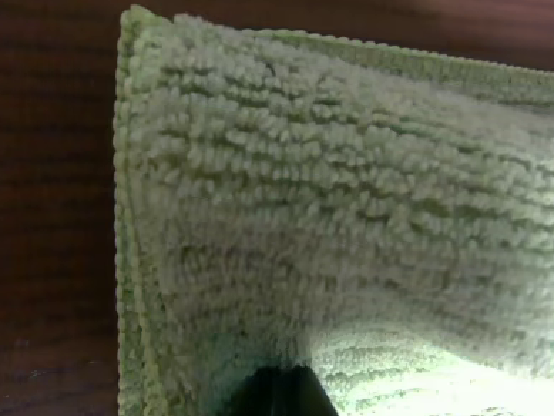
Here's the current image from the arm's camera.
Q: Checking: how far is the spot at pixel x=398, y=147 from my camera right now?
A: 91 millimeters.
Q: distance the spot at pixel x=365, y=53 and the spot at pixel x=286, y=247
A: 40 millimeters.
Q: Could you estimate how far the spot at pixel x=365, y=53 is from the camera?
A: 89 millimeters.
Q: Can you tell how far the spot at pixel x=244, y=346 is from the camera?
A: 86 millimeters.
Q: Along the viewing direction, how far away is the spot at pixel x=286, y=247?
A: 86 millimeters.
Q: how far the spot at pixel x=222, y=307 from the spot at pixel x=325, y=42
A: 51 millimeters.
Q: is the camera less than 60 millimeters away from the spot at pixel x=222, y=307
True or false?
A: False.
